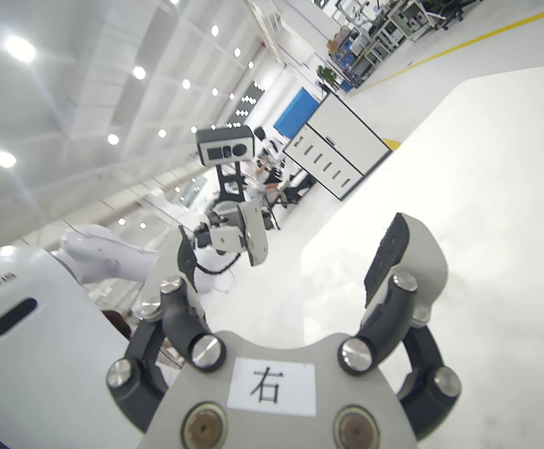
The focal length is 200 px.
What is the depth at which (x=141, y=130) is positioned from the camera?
430.2 cm

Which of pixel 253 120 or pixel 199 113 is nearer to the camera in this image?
pixel 199 113

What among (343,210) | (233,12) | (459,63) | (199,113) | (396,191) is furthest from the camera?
(199,113)

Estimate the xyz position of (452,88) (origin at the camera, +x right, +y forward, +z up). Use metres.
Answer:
(1.761, 1.929, 1.258)

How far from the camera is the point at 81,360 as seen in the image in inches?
11.27

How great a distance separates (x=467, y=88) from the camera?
0.397 metres

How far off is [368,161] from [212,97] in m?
5.254

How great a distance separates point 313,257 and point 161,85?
5036mm

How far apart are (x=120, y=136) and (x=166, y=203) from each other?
6.822ft

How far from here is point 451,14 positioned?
9.249 feet

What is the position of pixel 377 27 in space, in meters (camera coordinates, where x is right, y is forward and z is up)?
(2.346, 4.530, 4.393)

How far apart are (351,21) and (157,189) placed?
6.570 m

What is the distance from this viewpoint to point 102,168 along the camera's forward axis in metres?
3.964

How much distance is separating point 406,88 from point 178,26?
4104 millimetres

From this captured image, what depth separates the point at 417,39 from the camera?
4.078 meters

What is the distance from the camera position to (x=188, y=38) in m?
3.756

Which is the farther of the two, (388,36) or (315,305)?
(388,36)

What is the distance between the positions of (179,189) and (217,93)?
3.050 meters

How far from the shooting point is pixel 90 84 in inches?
109.29

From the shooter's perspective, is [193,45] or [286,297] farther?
[193,45]

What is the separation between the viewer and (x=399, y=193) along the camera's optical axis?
0.399 meters

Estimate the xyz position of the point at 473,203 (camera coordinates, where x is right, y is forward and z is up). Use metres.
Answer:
(0.254, 0.252, 0.012)

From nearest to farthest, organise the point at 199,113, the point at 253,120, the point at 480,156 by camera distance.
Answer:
the point at 480,156 < the point at 199,113 < the point at 253,120
